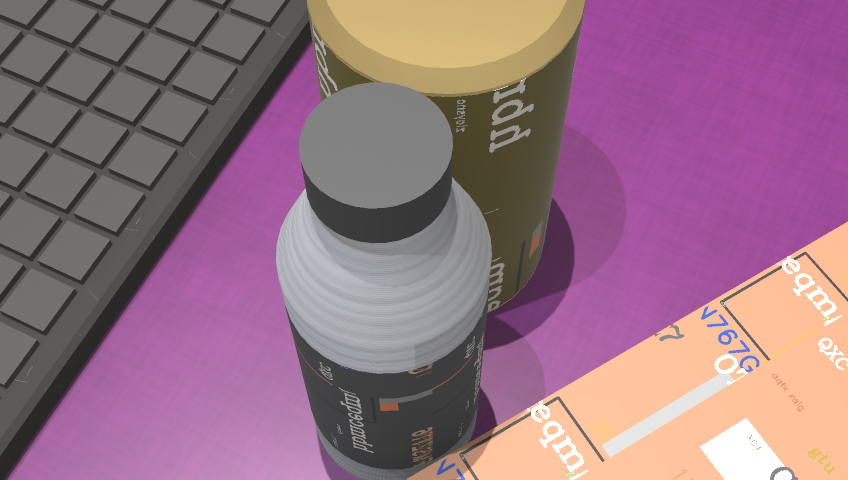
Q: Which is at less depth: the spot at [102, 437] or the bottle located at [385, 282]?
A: The bottle located at [385, 282].
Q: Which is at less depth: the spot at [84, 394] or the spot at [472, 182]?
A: The spot at [472, 182].
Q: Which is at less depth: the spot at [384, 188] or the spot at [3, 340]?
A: The spot at [384, 188].
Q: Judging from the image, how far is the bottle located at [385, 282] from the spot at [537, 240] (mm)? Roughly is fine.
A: 111 millimeters.
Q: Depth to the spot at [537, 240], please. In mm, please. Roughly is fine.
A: 332 millimeters.
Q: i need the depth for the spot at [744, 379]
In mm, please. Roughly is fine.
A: 317 millimeters.
